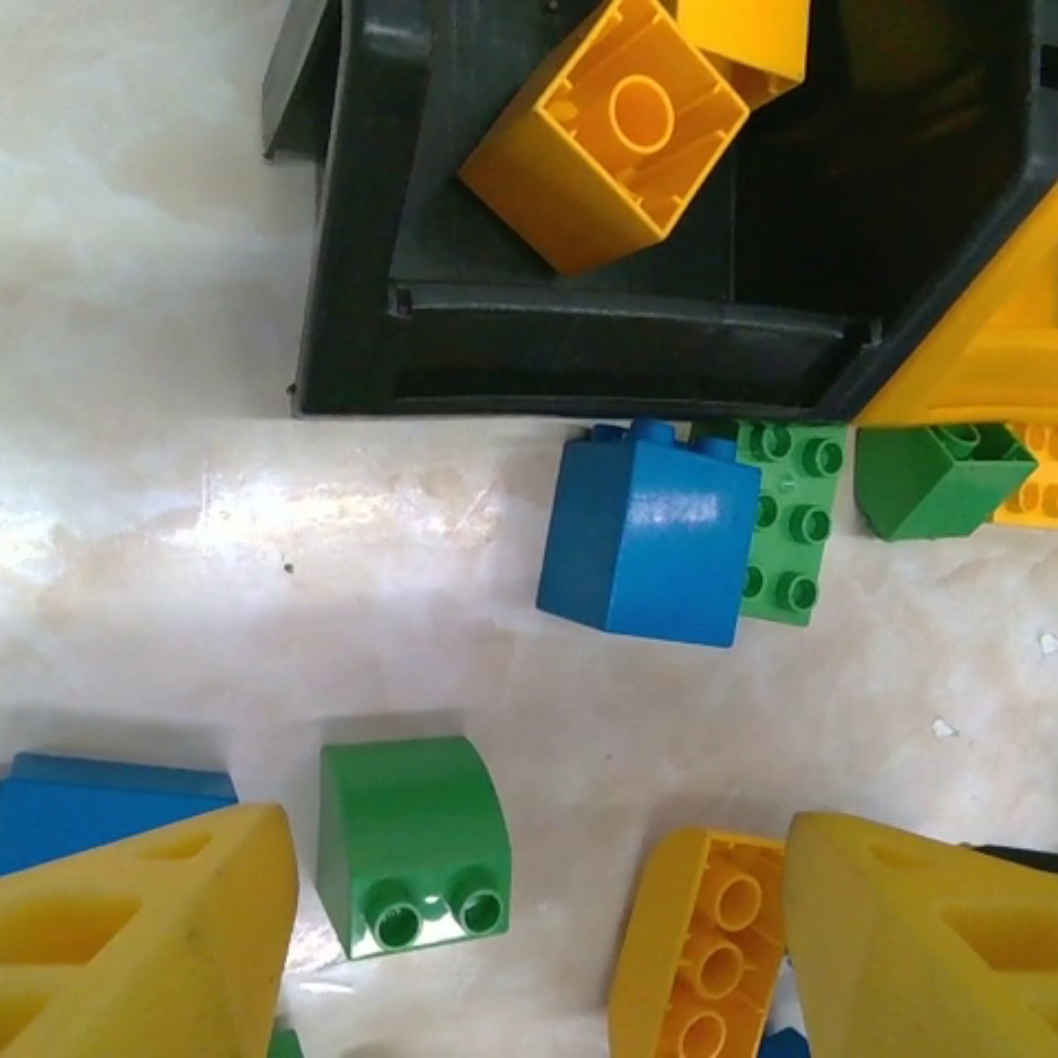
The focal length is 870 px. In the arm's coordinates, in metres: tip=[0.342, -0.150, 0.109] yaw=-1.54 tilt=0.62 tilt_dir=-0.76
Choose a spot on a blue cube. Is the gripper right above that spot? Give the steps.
Blue cube: pixel (649, 530)
Where the gripper would land: (329, 687)
Offset right in the picture ≈ 0.056 m
Offset up in the picture ≈ 0.032 m
Picture right, in the arm's axes = (cos(yaw), sin(yaw)) = (cos(-1.54), sin(-1.54)) = (0.031, -1.000)
Picture up, in the arm's axes = (-sin(yaw), cos(yaw)) = (1.000, 0.031)
Move = offset right · picture right + offset up · picture up = 0.056 · (0.031, -1.000) + 0.032 · (1.000, 0.031) = (0.034, -0.055) m
New position = tip + move = (0.342, -0.150) + (0.034, -0.055) = (0.376, -0.205) m
Length of the move = √(0.034² + (-0.055)²) = 0.065 m
Lined up (within 0.02 m)? 0.065 ≥ 0.02, so no
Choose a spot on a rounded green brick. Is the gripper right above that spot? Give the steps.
Rounded green brick: pixel (413, 838)
Where the gripper would land: (329, 687)
Offset right in the picture ≈ 0.010 m
Offset up in the picture ≈ -0.025 m
Picture right, in the arm's axes = (cos(yaw), sin(yaw)) = (cos(-1.54), sin(-1.54)) = (0.031, -1.000)
Picture up, in the arm's axes = (-sin(yaw), cos(yaw)) = (1.000, 0.031)
Move = offset right · picture right + offset up · picture up = 0.010 · (0.031, -1.000) + (-0.025) · (1.000, 0.031) = (-0.025, -0.011) m
New position = tip + move = (0.342, -0.150) + (-0.025, -0.011) = (0.317, -0.161) m
Length of the move = √((-0.025)² + (-0.011)²) = 0.027 m
Lined up (within 0.02 m)? 0.027 ≥ 0.02, so no
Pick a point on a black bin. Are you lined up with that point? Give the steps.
Black bin: pixel (589, 351)
Where the gripper would land: (329, 687)
Offset right in the picture ≈ 0.038 m
Offset up in the picture ≈ 0.065 m
Picture right, in the arm's axes = (cos(yaw), sin(yaw)) = (cos(-1.54), sin(-1.54)) = (0.031, -1.000)
Picture up, in the arm's axes = (-sin(yaw), cos(yaw)) = (1.000, 0.031)
Move = offset right · picture right + offset up · picture up = 0.038 · (0.031, -1.000) + 0.065 · (1.000, 0.031) = (0.066, -0.036) m
New position = tip + move = (0.342, -0.150) + (0.066, -0.036) = (0.408, -0.186) m
Length of the move = √(0.066² + (-0.036)²) = 0.075 m
Lined up (within 0.02 m)? 0.075 ≥ 0.02, so no
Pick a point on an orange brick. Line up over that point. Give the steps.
Orange brick: pixel (704, 948)
Where the gripper would land: (329, 687)
Offset right in the picture ≈ 0.080 m
Offset up in the picture ≈ -0.063 m
Picture right, in the arm's axes = (cos(yaw), sin(yaw)) = (cos(-1.54), sin(-1.54)) = (0.031, -1.000)
Picture up, in the arm's axes = (-sin(yaw), cos(yaw)) = (1.000, 0.031)
Move = offset right · picture right + offset up · picture up = 0.080 · (0.031, -1.000) + (-0.063) · (1.000, 0.031) = (-0.061, -0.082) m
New position = tip + move = (0.342, -0.150) + (-0.061, -0.082) = (0.281, -0.232) m
Length of the move = √((-0.061)² + (-0.082)²) = 0.102 m
Already lined up (within 0.02 m)? 0.102 ≥ 0.02, so no
